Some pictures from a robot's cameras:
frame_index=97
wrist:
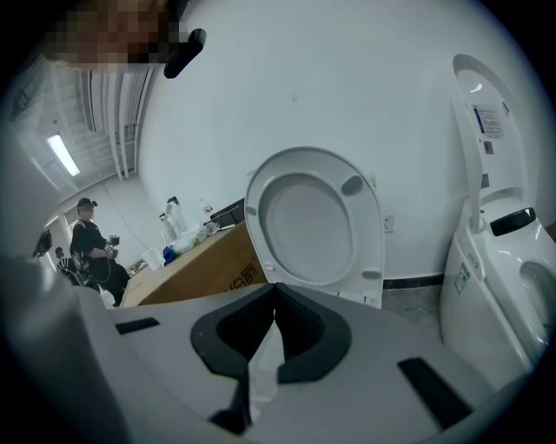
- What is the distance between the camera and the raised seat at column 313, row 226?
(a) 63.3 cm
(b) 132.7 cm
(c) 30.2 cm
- (c)
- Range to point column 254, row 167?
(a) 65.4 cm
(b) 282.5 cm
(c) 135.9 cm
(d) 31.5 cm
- (a)
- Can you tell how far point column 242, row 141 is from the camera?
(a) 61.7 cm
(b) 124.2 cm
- (a)
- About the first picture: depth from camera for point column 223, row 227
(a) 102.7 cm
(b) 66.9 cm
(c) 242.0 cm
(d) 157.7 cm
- (b)
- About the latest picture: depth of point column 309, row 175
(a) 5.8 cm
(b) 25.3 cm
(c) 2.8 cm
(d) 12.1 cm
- (b)
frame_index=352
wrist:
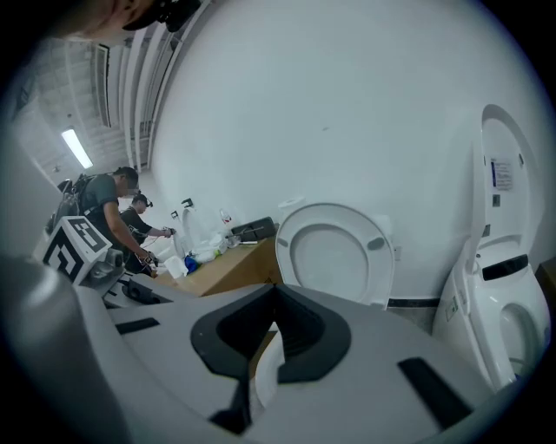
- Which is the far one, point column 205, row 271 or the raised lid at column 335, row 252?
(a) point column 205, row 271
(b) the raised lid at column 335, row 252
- (a)
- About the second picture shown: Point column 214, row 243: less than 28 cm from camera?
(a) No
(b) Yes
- (a)
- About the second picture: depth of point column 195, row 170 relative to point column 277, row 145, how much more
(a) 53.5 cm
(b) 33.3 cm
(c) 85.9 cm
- (a)
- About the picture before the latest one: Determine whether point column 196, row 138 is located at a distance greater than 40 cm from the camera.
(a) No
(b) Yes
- (b)
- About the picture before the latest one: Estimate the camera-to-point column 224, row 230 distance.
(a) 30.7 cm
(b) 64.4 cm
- (b)
